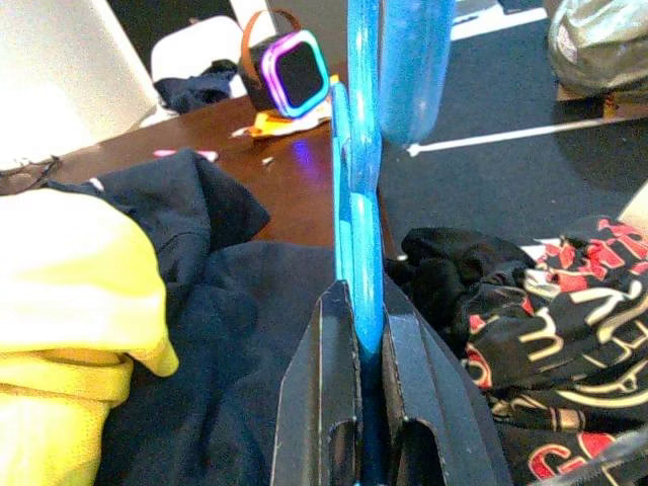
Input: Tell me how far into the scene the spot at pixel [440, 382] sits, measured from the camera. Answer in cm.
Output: 7.3 centimeters
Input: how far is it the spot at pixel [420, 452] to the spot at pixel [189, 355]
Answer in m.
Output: 0.156 meters
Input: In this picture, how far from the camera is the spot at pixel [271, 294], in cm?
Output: 25.2 centimeters
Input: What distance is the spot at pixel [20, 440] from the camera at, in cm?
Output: 15.0 centimeters
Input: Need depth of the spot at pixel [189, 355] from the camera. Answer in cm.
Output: 19.7 centimeters
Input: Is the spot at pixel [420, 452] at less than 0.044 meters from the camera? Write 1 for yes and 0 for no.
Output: 0
